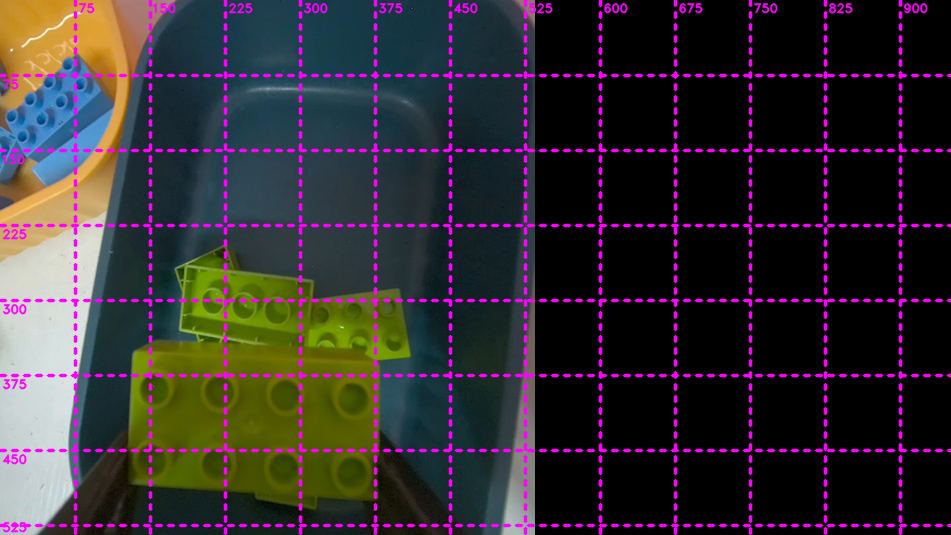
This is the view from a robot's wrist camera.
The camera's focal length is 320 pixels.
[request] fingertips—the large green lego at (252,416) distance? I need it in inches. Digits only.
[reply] 0.8
